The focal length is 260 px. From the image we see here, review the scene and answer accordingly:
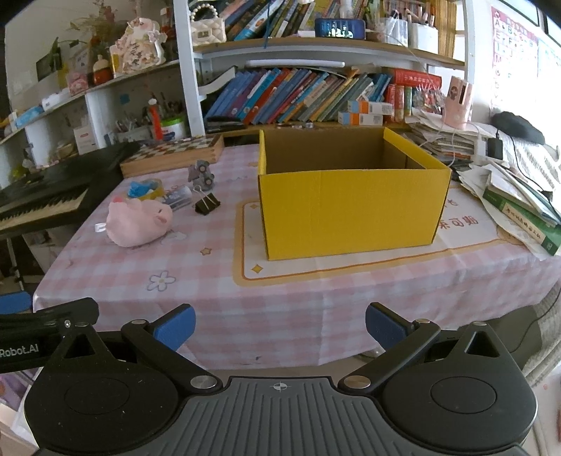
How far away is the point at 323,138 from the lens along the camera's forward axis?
43.1 centimetres

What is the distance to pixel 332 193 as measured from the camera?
0.27 m

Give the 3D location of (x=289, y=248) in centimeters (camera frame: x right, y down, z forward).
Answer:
(0.9, 0.7, 31.8)

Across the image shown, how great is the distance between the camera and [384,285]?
29.0 cm

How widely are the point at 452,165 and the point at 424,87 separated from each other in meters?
0.41

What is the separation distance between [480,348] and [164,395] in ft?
0.32

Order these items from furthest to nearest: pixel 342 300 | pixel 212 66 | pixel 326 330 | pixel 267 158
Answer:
pixel 212 66
pixel 267 158
pixel 326 330
pixel 342 300

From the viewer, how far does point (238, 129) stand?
2.458 ft

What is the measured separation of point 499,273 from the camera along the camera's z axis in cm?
30.7

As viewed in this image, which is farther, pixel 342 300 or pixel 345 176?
pixel 342 300

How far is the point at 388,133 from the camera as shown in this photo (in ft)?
1.36

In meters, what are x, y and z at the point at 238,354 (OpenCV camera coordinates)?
(-0.064, 0.164, 0.359)

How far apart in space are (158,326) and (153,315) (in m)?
0.24

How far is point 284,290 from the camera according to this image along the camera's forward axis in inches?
11.43

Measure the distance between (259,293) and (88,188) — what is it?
0.61 meters

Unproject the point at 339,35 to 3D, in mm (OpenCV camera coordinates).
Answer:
(167, -608, 576)

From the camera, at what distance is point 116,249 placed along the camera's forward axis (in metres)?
0.36

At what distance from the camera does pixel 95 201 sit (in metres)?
0.51

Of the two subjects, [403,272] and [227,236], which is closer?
[403,272]

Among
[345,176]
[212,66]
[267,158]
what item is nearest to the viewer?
[345,176]

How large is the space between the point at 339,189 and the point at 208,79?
0.85m

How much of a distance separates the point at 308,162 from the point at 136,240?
0.32 meters

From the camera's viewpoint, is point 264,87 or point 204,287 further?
point 264,87
